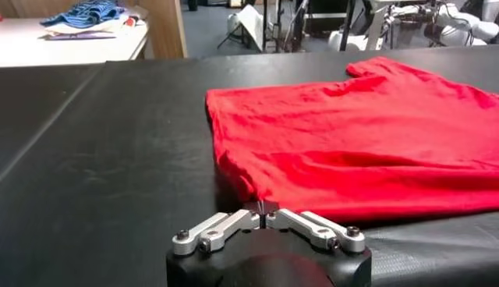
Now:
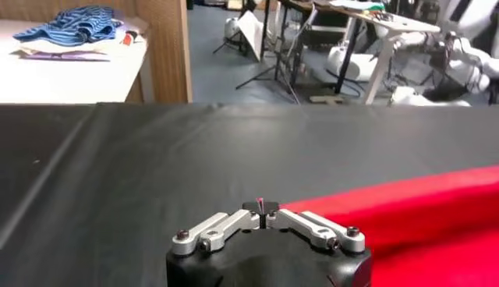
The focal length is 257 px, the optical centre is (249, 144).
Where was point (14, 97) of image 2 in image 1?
[44, 62]
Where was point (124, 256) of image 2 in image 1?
[125, 132]
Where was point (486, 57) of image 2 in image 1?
[475, 20]
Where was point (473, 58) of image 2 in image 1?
[462, 22]
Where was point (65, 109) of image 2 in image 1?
[82, 66]
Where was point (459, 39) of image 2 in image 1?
[445, 4]
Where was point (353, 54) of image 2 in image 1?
[352, 36]
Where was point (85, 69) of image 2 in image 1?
[96, 44]
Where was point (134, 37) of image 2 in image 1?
[136, 20]
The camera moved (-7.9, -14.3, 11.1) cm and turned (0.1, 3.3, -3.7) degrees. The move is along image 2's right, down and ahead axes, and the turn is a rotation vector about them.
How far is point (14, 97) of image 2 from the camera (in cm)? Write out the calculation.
Same point in image 1: (44, 62)
Lens distortion: small
Without the rotation = (44, 62) rotated by (-0.1, -3.3, 3.7) degrees = (25, 44)
Disparity in y = 44 − 97 = -53 px
Pixels from centre = 44 − 144 = -100 px
Depth = (focal length × move down − pixels from centre × move ahead) / disparity = (257 × (-14.3) − (-100) × 11.1) / (-53) = (-3675.1 − (-1110)) / (-53) = -2565.1 / (-53) = 48.4 cm
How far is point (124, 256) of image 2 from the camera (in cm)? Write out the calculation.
Same point in image 1: (125, 132)
Lens distortion: small
Without the rotation = (125, 132) rotated by (-0.1, -3.3, 3.7) degrees = (107, 123)
Disparity in y = 123 − 256 = -133 px
Pixels from centre = 123 − 144 = -21 px
Depth = (focal length × move down − pixels from centre × move ahead) / disparity = (257 × (-14.3) − (-21) × 11.1) / (-133) = (-3675.1 − (-233.1)) / (-133) = -3442 / (-133) = 25.9 cm
